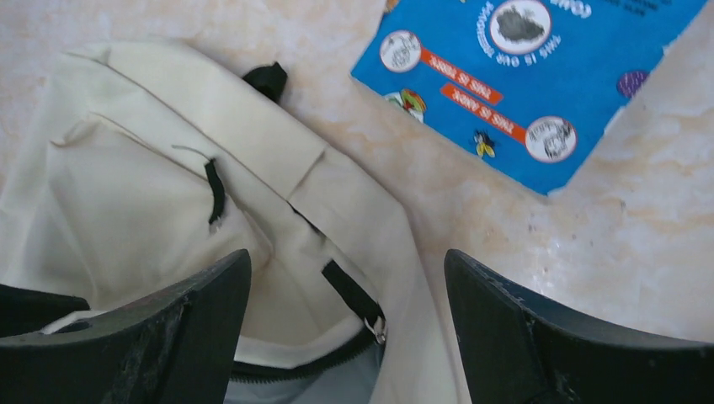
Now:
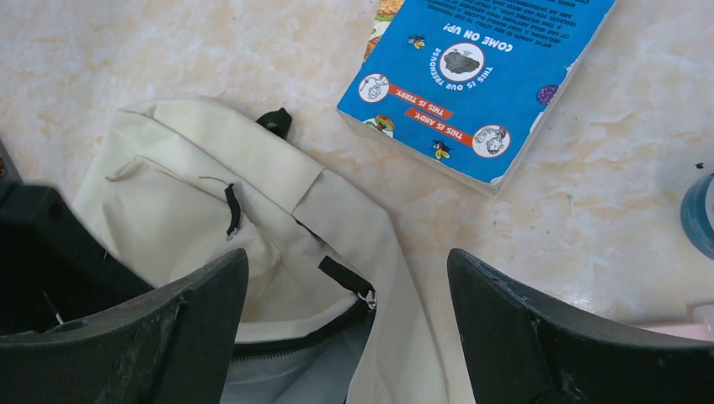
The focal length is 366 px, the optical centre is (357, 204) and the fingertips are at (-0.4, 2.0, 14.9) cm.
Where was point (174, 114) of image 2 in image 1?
[137, 62]
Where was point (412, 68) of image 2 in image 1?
[453, 28]
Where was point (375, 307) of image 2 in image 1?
[386, 338]
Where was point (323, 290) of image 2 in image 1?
[324, 301]
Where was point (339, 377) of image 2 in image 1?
[348, 401]
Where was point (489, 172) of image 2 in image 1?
[545, 182]
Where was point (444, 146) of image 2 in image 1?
[488, 139]
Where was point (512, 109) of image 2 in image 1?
[582, 99]
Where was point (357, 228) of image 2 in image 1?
[366, 224]
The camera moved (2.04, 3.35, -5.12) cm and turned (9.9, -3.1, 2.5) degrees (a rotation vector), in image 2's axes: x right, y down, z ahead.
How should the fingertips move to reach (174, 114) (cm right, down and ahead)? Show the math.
Same point in image 1: (137, 62)
Lens distortion: small
With the camera's turn undone = (137, 62) rotated by (-9.9, 3.1, -2.5) degrees = (168, 142)
Disparity in y = 142 − 114 = 28 px
Pixels from centre = 142 − 204 = -62 px
Depth = (focal length × move down − pixels from centre × move ahead) / disparity = (366 × 3.35 − (-62) × (-5.12)) / 28 = (1226.1 − 317.44) / 28 = 908.66 / 28 = 32.5 cm
Right of the camera ≈ -16.4 cm
Down from the camera ≈ -8.1 cm
From the fingertips = (right, down, depth) − fingertips = (-16.4, -8.1, 32.5) − (-0.4, 2.0, 14.9) = (-16.0, -10.1, 17.6) cm
Between the fingers? no
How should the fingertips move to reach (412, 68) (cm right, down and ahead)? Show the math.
Same point in image 1: (453, 28)
Lens distortion: small
With the camera's turn undone = (453, 28) rotated by (-9.9, 3.1, -2.5) degrees = (461, 95)
Disparity in x = 461 − 412 = 49 px
Pixels from centre = 461 − 357 = 104 px
Depth = (focal length × move right − pixels from centre × move ahead) / disparity = (366 × 2.04 − 104 × (-5.12)) / 49 = (746.64 − (-532.48)) / 49 = 1279.12 / 49 = 26.1 cm
Right of the camera = (x − centre x) × depth / focal length = (412 − 357) × 26.1 / 366 = 3.9 cm
Down from the camera = (y − centre y) × depth / focal length = (68 − 204) × 26.1 / 366 = -9.7 cm
From the fingertips = (right, down, depth) − fingertips = (3.9, -9.7, 26.1) − (-0.4, 2.0, 14.9) = (4.3, -11.7, 11.2) cm
Between the fingers? no
